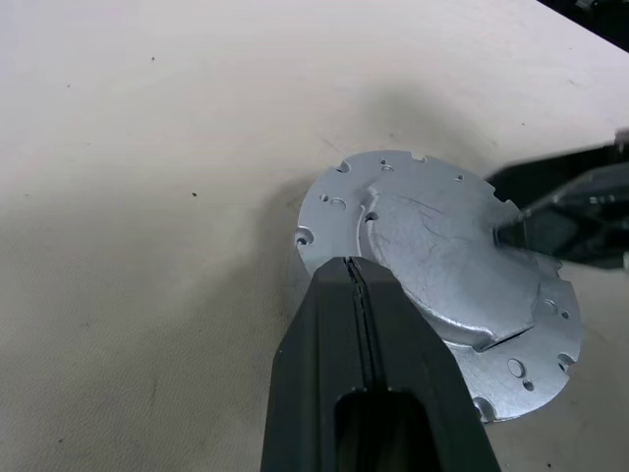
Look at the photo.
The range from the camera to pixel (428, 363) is 6.1 cm.
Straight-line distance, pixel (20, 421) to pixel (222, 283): 6.1 cm.
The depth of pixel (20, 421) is 9.3 cm.
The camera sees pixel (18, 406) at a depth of 9.4 cm.
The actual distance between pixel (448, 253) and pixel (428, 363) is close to 5.9 cm.
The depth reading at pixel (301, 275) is 11.1 cm.
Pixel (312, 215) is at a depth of 11.5 cm.
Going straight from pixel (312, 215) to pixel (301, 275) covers 1.8 cm.
